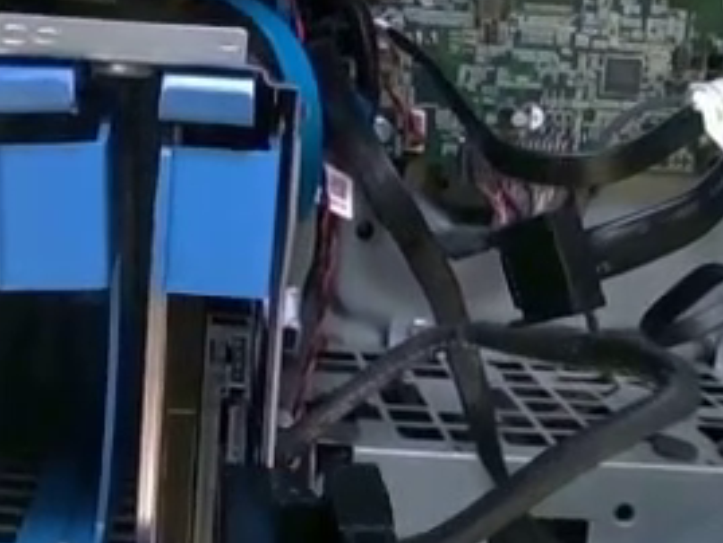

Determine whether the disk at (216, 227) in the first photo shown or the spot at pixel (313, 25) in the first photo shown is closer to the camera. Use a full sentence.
Of the spot at pixel (313, 25) in the first photo shown and the disk at (216, 227) in the first photo shown, the one nearer the lens is the disk at (216, 227) in the first photo shown.
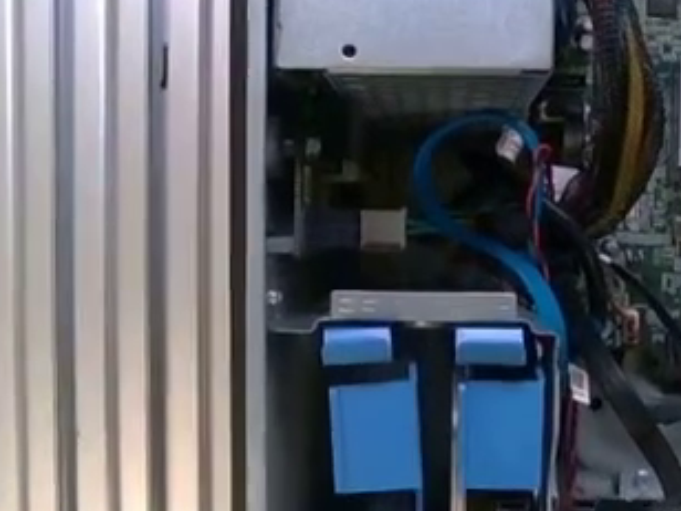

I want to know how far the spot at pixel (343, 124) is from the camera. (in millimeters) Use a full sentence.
The camera's distance to the spot at pixel (343, 124) comes out to 240 mm.
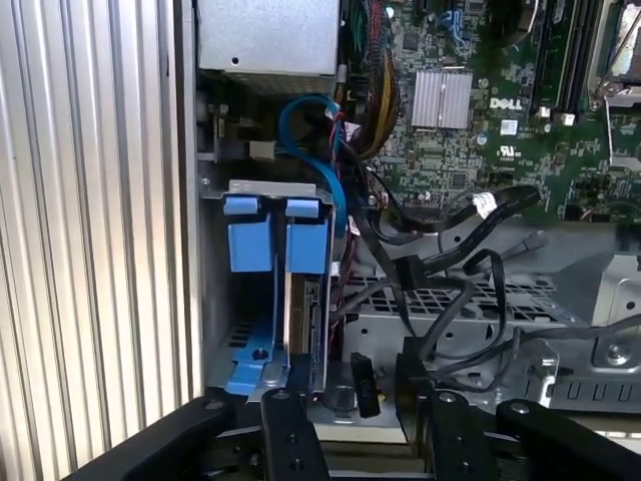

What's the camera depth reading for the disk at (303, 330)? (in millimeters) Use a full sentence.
Along the camera's viewing axis, the disk at (303, 330) is 225 mm out.
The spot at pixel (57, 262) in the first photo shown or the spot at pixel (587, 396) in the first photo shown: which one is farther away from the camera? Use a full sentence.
When the spot at pixel (57, 262) in the first photo shown and the spot at pixel (587, 396) in the first photo shown are compared by camera distance, the farther is the spot at pixel (587, 396) in the first photo shown.
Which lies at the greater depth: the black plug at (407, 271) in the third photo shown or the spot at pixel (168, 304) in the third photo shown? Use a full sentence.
Between the black plug at (407, 271) in the third photo shown and the spot at pixel (168, 304) in the third photo shown, the one lying at greater depth is the spot at pixel (168, 304) in the third photo shown.
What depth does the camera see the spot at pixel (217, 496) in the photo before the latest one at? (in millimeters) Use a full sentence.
The distance from the camera to the spot at pixel (217, 496) in the photo before the latest one is 377 mm.
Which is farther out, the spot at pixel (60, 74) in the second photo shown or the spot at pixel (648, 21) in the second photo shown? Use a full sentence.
Of the spot at pixel (60, 74) in the second photo shown and the spot at pixel (648, 21) in the second photo shown, the camera is farther from the spot at pixel (60, 74) in the second photo shown.
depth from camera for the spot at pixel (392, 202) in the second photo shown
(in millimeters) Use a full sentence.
The spot at pixel (392, 202) in the second photo shown lies at roughly 267 mm from the camera.
